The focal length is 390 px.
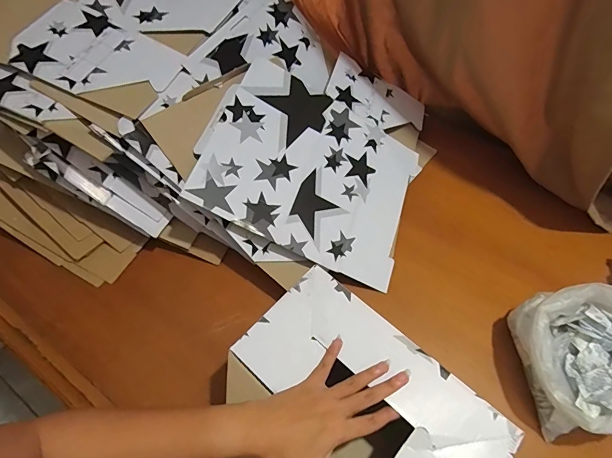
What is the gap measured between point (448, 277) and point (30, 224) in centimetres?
65.8

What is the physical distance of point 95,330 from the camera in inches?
21.29

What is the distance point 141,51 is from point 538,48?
0.564 metres

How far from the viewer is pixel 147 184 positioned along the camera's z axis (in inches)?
22.16

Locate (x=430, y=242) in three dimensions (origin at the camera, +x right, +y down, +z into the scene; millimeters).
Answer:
(205, 23, 637)

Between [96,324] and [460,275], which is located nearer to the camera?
[96,324]

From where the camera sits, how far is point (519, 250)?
621 mm

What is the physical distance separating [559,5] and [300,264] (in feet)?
1.588

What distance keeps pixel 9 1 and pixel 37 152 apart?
28.3 cm

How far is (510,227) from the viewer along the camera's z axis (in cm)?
64.8

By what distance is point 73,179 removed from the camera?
0.531m

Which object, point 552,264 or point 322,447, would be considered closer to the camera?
point 322,447

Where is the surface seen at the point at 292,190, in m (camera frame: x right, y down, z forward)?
(-0.020, -0.057, 0.568)

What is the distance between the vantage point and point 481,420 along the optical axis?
0.391 m

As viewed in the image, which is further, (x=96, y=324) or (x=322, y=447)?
(x=96, y=324)

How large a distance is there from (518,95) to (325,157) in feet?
1.041

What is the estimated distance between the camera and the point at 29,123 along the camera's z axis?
0.495 metres

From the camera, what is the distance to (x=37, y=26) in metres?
0.523

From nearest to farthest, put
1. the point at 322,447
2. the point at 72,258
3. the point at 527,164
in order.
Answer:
the point at 322,447 → the point at 72,258 → the point at 527,164

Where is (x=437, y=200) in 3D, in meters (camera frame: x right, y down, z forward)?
(0.230, -0.050, 0.672)

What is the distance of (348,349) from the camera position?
42.6 centimetres

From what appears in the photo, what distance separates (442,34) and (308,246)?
1.299ft

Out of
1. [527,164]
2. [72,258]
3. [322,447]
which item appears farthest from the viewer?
[527,164]
